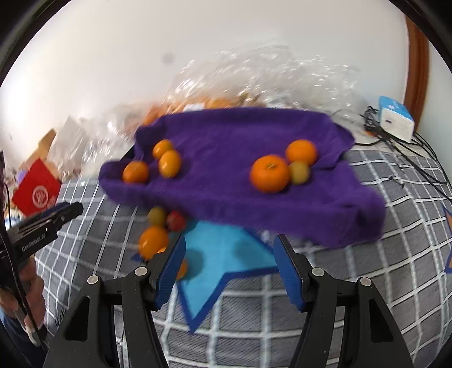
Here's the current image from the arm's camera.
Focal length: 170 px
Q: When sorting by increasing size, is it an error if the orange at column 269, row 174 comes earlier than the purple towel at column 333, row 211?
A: no
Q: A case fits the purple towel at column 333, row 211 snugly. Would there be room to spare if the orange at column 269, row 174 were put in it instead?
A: yes
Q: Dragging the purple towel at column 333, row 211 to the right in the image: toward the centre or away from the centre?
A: away from the centre
